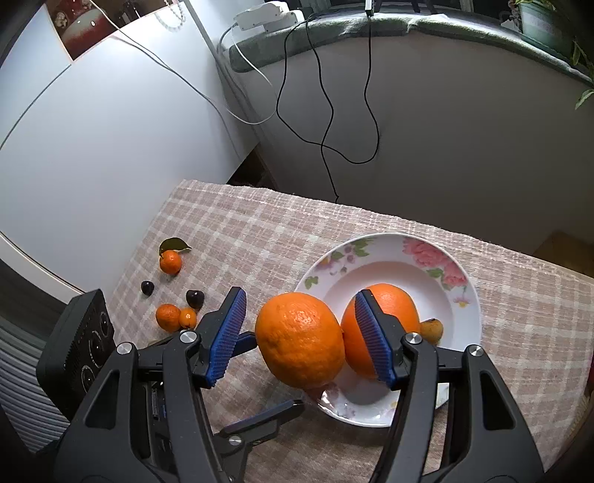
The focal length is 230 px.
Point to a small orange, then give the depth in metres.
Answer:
[168,317], 0.246 metres

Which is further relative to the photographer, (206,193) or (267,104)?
(267,104)

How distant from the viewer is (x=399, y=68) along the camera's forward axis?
302 mm

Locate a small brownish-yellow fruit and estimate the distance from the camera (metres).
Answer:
[433, 329], 0.155 metres

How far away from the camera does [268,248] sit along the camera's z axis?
28.8 cm

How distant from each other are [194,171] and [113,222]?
0.24 m

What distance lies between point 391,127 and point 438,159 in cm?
13.2

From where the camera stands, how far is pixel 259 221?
31.7 centimetres

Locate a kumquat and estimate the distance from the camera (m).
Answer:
(188, 318), 0.250 m

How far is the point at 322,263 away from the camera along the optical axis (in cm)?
21.8

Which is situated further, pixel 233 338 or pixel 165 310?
pixel 165 310

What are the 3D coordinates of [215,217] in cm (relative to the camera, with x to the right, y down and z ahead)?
(-13.2, -2.8, 35.3)

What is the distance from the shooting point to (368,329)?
0.295 ft

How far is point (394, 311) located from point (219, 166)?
22.39 inches

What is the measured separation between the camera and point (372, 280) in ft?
0.70

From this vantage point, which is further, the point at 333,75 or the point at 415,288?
the point at 333,75

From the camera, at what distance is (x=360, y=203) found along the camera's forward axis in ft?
2.31

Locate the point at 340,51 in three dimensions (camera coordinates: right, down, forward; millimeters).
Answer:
(79, -336, 318)

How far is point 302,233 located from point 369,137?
1.104 feet

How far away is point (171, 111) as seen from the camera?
1.322ft
